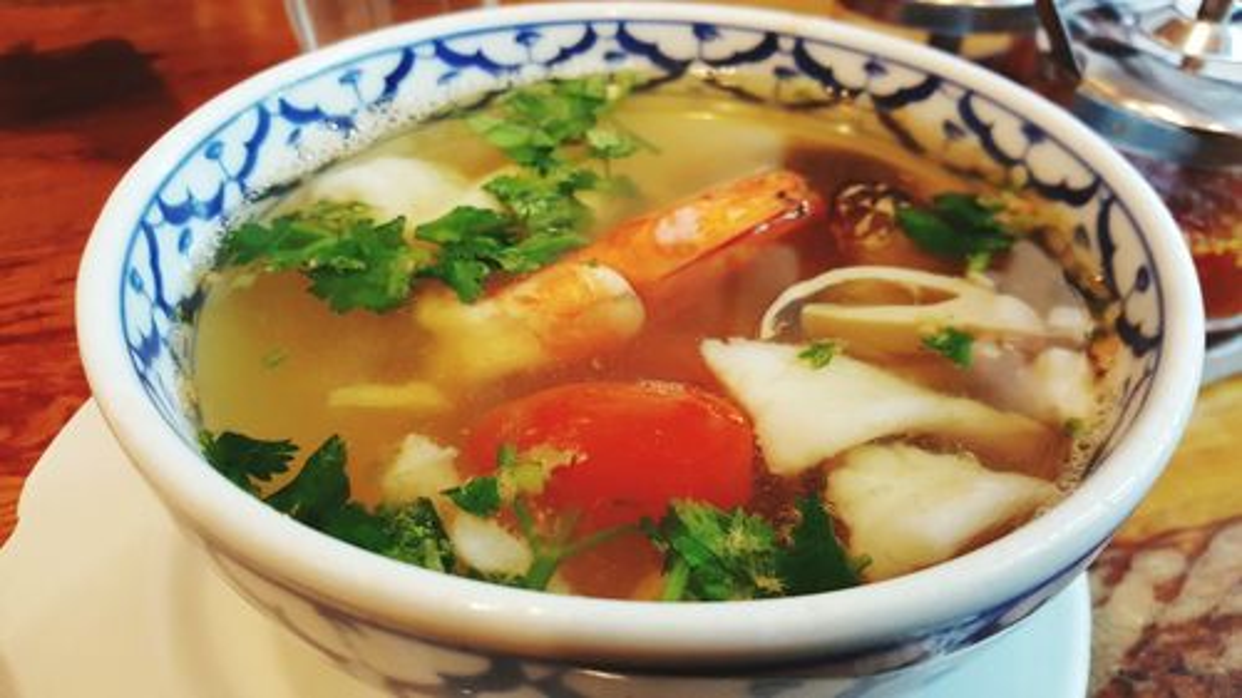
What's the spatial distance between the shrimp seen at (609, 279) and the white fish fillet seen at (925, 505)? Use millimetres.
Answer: 61 mm
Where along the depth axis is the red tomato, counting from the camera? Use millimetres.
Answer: 219 mm
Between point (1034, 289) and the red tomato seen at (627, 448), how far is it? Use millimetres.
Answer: 75 mm
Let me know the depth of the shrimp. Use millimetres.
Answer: 257 mm
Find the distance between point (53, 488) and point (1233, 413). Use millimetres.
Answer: 181 mm
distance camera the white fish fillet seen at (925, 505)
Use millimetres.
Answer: 218 mm
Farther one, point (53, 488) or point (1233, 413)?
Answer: Point (1233, 413)
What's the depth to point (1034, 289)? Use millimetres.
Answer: 261 mm
